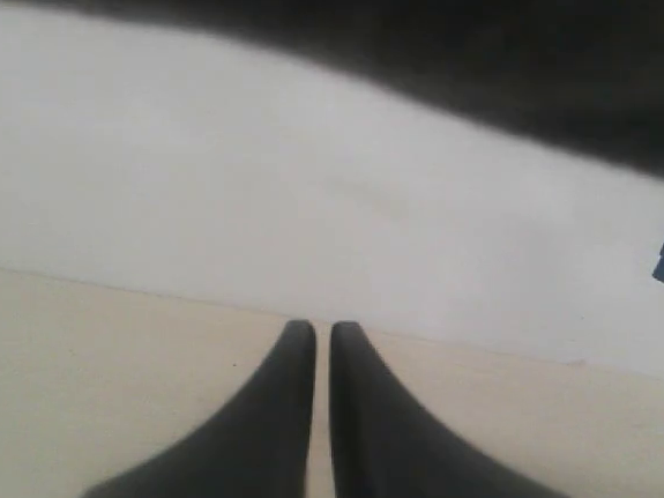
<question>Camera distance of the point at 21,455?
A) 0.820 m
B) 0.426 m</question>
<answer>B) 0.426 m</answer>
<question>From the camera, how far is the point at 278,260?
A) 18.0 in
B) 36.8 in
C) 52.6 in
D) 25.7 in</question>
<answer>D) 25.7 in</answer>
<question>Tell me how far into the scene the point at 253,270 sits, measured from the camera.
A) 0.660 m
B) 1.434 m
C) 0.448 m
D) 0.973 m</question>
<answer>A) 0.660 m</answer>
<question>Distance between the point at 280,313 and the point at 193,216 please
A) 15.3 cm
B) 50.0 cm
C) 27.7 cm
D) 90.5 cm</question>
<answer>A) 15.3 cm</answer>
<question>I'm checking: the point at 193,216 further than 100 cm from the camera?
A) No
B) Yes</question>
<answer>A) No</answer>
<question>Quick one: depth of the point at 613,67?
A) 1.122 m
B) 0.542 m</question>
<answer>B) 0.542 m</answer>
